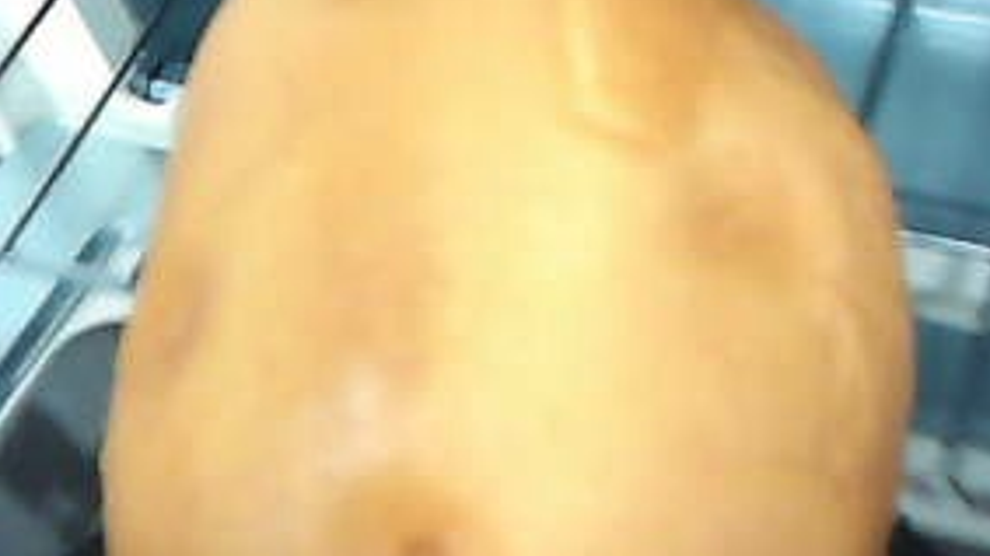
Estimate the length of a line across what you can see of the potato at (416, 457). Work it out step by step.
Actual size ≈ 5.2 cm
Edges: (110, 425), (893, 507)
Apparent size = √((893 − 110)² + (507 − 425)²) = 787 px
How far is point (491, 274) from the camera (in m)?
0.09
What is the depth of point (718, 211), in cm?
9.7
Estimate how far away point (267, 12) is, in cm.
10.6
